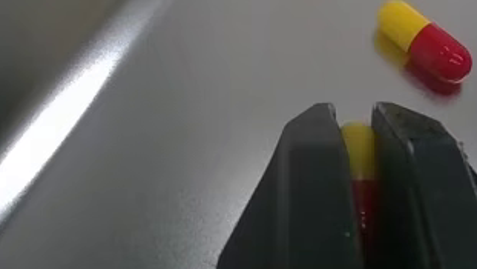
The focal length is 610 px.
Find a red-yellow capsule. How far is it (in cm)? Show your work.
Position in the image: (431, 48)
Edge pixels: (379, 10), (467, 74)
Span in pixels = √((467 - 379)² + (74 - 10)²) = 109 px
Real span ≈ 2.1 cm
Depth = focal length × real span / span in pixels = 610 × 2.1 / 109 = 11.8 cm
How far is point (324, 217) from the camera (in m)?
0.065
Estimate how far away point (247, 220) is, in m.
0.077
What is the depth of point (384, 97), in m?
0.109
